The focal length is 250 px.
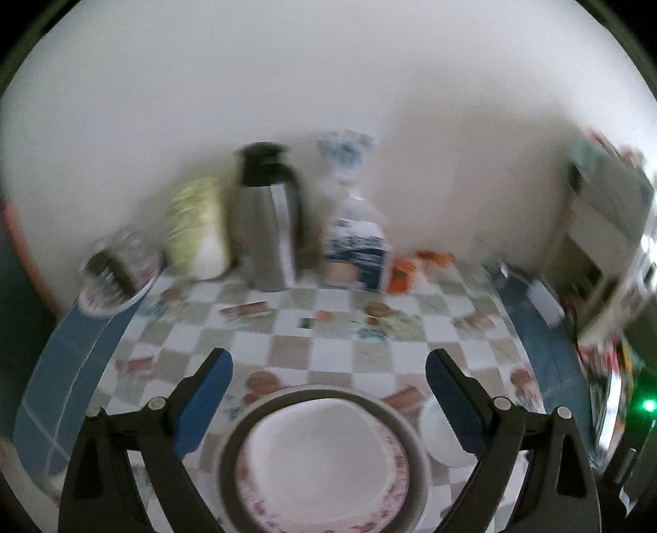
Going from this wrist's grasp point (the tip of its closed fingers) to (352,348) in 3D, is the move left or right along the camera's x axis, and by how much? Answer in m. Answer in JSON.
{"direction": "right", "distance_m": 0.041}

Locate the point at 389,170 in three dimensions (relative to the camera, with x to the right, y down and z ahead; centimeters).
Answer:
(12.6, -22.4, 46.2)

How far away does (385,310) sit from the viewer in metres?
0.465

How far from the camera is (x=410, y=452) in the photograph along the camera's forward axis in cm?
22.7

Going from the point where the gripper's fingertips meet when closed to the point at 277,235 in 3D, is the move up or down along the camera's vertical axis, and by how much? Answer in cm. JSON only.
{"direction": "up", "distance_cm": 11.7}

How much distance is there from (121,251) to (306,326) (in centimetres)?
49.8

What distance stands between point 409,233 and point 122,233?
73.7 centimetres

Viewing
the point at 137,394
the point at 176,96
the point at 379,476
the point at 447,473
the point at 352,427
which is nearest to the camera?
the point at 379,476

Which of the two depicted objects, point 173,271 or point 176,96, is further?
point 173,271

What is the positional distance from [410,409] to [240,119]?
590 millimetres

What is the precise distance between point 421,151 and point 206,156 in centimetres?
44.6

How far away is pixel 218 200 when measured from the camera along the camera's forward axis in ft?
1.358

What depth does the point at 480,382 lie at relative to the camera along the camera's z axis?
0.342 meters

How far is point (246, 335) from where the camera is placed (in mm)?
412

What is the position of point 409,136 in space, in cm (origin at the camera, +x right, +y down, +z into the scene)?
(15.9, -28.4, 41.3)

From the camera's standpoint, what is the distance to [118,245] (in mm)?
472

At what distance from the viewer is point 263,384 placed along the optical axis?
1.132 ft

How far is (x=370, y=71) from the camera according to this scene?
338 millimetres

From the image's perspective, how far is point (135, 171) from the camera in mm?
450

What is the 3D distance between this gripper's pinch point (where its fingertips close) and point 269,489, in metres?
0.143

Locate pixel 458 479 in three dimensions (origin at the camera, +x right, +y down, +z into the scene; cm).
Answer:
(17.8, 26.8, 22.7)

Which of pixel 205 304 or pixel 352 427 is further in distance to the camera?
pixel 205 304

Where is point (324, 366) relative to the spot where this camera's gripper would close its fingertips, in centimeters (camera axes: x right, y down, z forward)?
(-0.4, 9.6, 24.4)

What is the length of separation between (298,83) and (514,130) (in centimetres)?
47.0

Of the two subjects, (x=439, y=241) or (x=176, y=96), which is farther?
(x=439, y=241)

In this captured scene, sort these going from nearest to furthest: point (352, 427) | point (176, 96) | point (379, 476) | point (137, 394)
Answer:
point (379, 476)
point (352, 427)
point (137, 394)
point (176, 96)

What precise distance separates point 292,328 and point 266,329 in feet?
0.151
